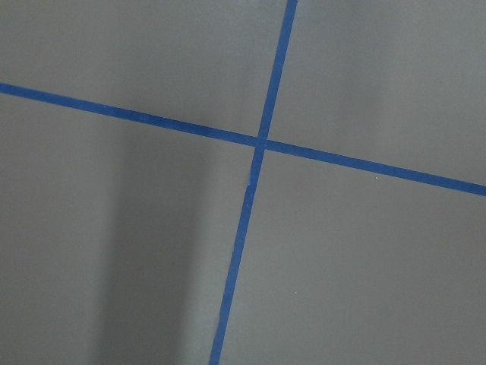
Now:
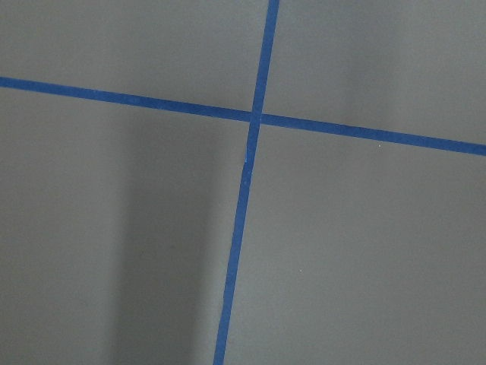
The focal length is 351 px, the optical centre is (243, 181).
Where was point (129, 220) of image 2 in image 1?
[130, 235]
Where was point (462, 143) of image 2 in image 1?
[451, 179]
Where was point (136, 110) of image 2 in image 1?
[144, 128]
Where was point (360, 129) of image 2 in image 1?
[358, 161]
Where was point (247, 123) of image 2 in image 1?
[253, 148]
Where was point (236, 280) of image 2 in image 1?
[232, 298]
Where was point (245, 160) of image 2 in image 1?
[248, 183]
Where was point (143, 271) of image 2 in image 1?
[142, 285]
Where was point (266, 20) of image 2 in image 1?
[277, 52]
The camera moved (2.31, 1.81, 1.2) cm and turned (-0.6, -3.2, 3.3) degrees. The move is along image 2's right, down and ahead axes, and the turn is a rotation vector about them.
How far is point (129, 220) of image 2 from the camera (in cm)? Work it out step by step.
Match in image 1: (130, 235)
Lens distortion: small
With the camera's turn undone = (130, 235) rotated by (0.6, 3.2, -3.3) degrees = (155, 236)
Disparity in x = 155 - 129 = 26 px
Pixels from centre = 155 - 243 = -88 px
Depth = (focal length · move right - pixels from centre · move ahead) / disparity = (351 · 2.31 - (-88) · 1.2) / 26 = (810.81 - (-105.6)) / 26 = 916.41 / 26 = 35.2 cm
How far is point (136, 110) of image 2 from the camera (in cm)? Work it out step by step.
Match in image 1: (144, 128)
Lens distortion: small
With the camera's turn undone = (144, 128) rotated by (0.6, 3.2, -3.3) degrees = (162, 130)
Disparity in x = 162 - 136 = 26 px
Pixels from centre = 162 - 243 = -81 px
Depth = (focal length · move right - pixels from centre · move ahead) / disparity = (351 · 2.31 - (-81) · 1.2) / 26 = (810.81 - (-97.2)) / 26 = 908.01 / 26 = 34.9 cm
